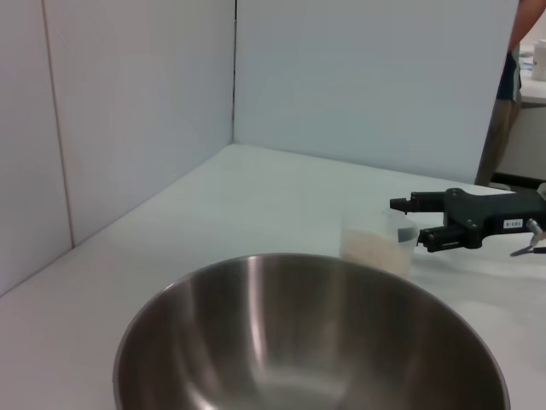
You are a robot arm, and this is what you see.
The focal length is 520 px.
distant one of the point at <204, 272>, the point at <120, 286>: the point at <120, 286>
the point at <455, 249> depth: 59.7 cm
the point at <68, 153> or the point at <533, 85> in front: the point at <68, 153>
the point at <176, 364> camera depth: 35.3 cm
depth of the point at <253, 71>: 83.5 cm
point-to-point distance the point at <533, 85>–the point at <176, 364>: 163.5 cm
